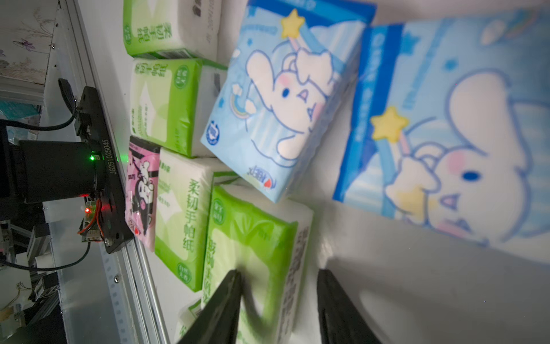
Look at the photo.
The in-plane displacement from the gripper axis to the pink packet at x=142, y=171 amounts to 10 cm left and 3 cm up.
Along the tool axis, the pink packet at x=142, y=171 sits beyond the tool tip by 6 cm.
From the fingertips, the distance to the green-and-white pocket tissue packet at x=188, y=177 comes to 7 cm.
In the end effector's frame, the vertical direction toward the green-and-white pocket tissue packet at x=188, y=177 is up.
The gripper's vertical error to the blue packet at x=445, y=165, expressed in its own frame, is 7 cm up.
